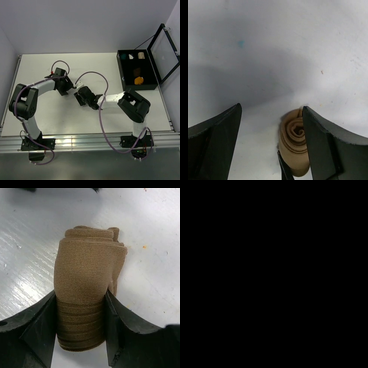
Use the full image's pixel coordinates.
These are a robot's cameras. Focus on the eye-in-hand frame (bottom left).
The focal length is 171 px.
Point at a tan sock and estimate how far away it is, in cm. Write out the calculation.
Pixel: (88, 265)
Endpoints: (69, 351), (97, 228)
Apparent size = sqrt((97 - 69)^2 + (351 - 228)^2) = 126 px
True size: about 9.0 cm
Depth = focal length * true size / apparent size = 171 * 9.0 / 126 = 12.2 cm
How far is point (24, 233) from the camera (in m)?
0.16
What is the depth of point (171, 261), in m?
0.16
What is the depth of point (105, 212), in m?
0.16
